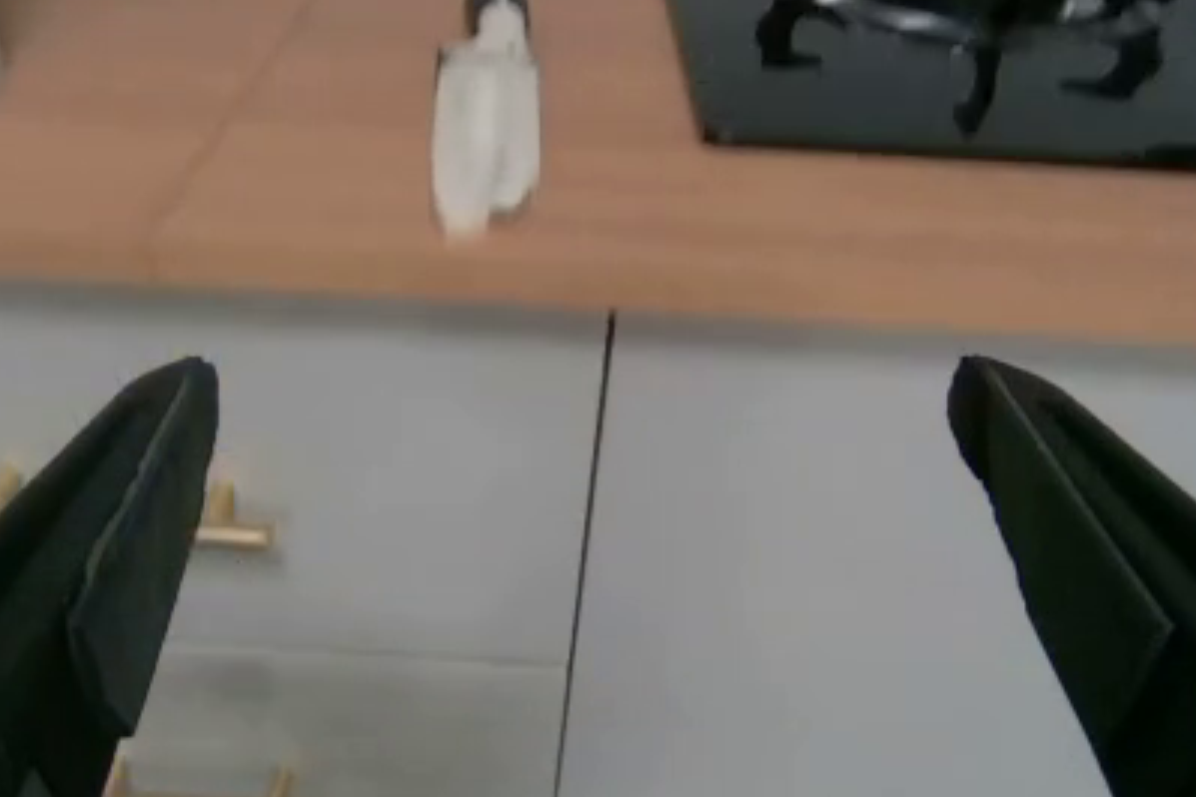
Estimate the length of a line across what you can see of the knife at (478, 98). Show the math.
Actual size ~ 4.2 cm
Endpoints: (436, 98), (538, 98)
Size in the image = 538 - 436 = 102 px
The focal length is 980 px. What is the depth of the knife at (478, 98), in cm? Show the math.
Distance from the camera = focal length * actual size / size in the image = 980 * 4.2 / 102 = 40.4 cm
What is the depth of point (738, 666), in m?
0.560
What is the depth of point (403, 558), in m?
0.492
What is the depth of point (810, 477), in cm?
45.2
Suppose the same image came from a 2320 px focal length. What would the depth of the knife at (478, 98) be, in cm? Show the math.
Distance from the camera = focal length * actual size / size in the image = 2320 * 4.2 / 102 = 95.5 cm
